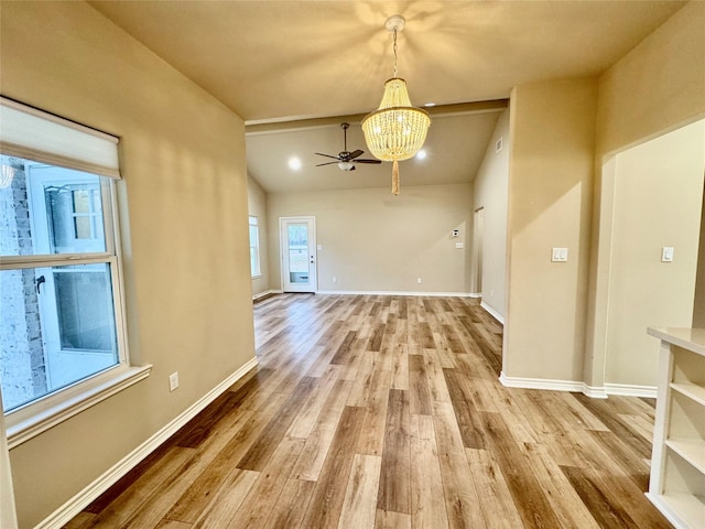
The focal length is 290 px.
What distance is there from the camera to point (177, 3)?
1.52 m

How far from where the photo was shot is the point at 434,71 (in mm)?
2180

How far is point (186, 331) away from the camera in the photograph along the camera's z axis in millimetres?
2178

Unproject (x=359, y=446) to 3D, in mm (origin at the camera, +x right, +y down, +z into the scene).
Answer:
(46, 1172, 1862)

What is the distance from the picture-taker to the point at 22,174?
4.46ft

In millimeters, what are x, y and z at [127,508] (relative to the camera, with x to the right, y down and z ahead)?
(-1127, 1221, 1449)

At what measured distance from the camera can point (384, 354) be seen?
11.2ft

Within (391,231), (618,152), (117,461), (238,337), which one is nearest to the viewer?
(117,461)

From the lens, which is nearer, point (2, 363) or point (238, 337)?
point (2, 363)

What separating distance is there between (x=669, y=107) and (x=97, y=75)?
3.23m

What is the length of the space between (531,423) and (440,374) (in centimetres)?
90

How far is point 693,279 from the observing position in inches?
90.6

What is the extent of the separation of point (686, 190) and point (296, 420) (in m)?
3.48

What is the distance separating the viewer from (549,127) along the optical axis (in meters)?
2.42

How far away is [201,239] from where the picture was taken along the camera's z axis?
233 cm

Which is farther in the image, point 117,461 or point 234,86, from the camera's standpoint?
point 234,86

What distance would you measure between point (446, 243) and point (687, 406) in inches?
221

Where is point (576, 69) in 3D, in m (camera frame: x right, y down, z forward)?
(1.72, -1.49, 2.22)

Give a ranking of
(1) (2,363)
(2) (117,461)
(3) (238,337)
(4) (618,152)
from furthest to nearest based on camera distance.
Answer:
(3) (238,337)
(4) (618,152)
(2) (117,461)
(1) (2,363)

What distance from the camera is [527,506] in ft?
4.70

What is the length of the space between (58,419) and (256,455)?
100cm

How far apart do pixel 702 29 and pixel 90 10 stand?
318 centimetres

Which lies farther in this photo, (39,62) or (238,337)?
(238,337)
